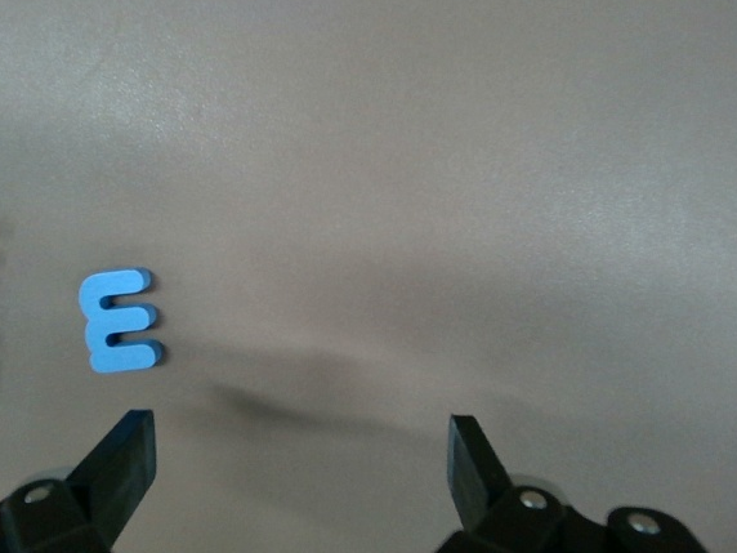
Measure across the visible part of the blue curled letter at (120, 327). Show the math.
Physical size ≈ 3.7 cm
Endpoints: (112, 269), (127, 370)
Size in pixels = sqrt((127 - 112)^2 + (370 - 269)^2) = 102 px
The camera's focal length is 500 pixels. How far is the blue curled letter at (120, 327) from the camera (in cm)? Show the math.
Distance = focal length * physical size / size in pixels = 500 * 3.7 / 102 = 18.1 cm
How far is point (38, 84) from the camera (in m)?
0.18
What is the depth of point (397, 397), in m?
0.19
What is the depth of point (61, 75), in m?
0.18
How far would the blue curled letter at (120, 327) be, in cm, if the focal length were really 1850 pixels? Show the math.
Distance = focal length * physical size / size in pixels = 1850 * 3.7 / 102 = 67.1 cm
